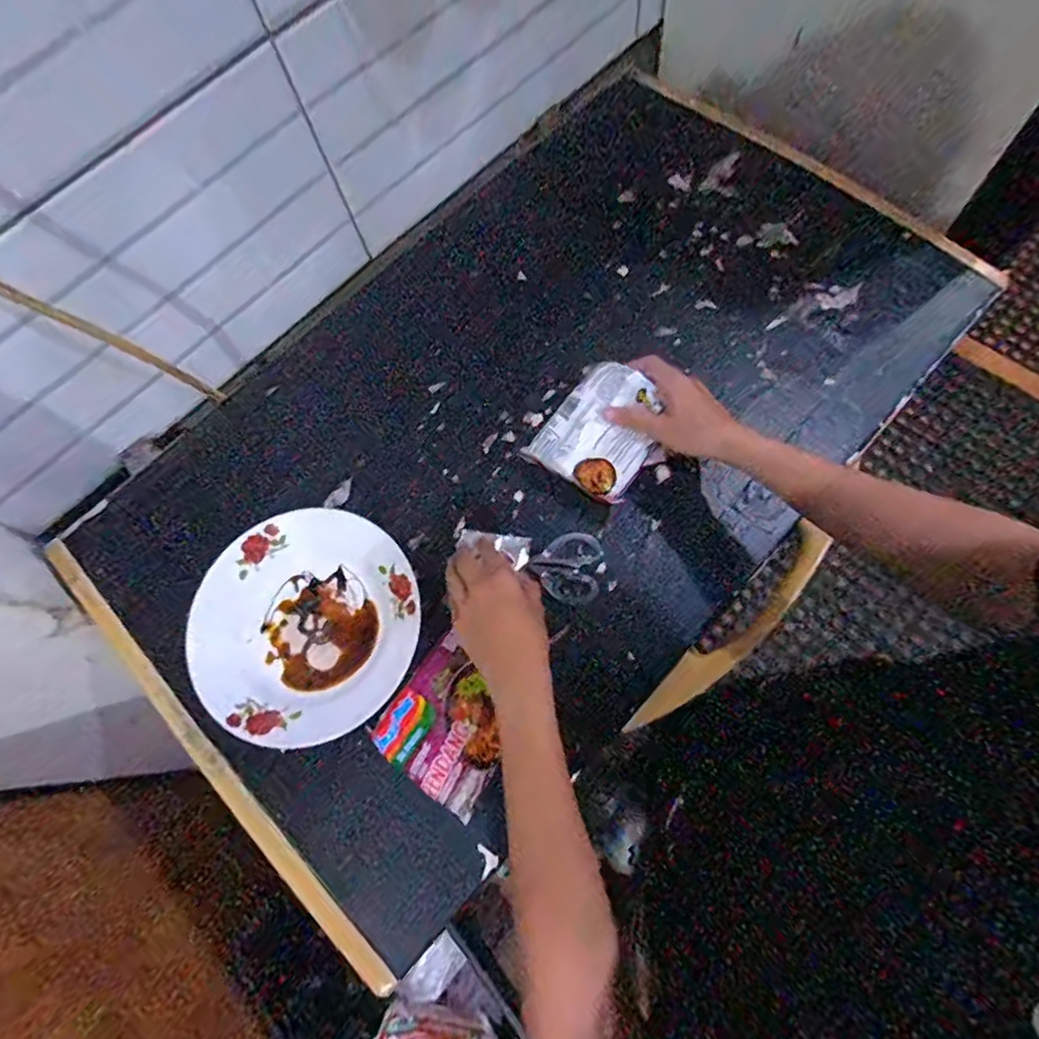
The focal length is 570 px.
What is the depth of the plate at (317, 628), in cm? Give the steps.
Opposite edges: (302, 509), (302, 749)
Physical span ~ 21.9 cm
Apparent span = 749 - 509 = 240 px
Depth = focal length * physical span / apparent span = 570 * 21.9 / 240 = 52.0 cm
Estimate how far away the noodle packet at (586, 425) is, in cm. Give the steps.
Opposite edges: (649, 379), (564, 479)
Physical span ~ 12.4 cm
Apparent span = sqrt((649 - 564)**2 + (479 - 379)**2) = 131 px
Depth = focal length * physical span / apparent span = 570 * 12.4 / 131 = 54.0 cm
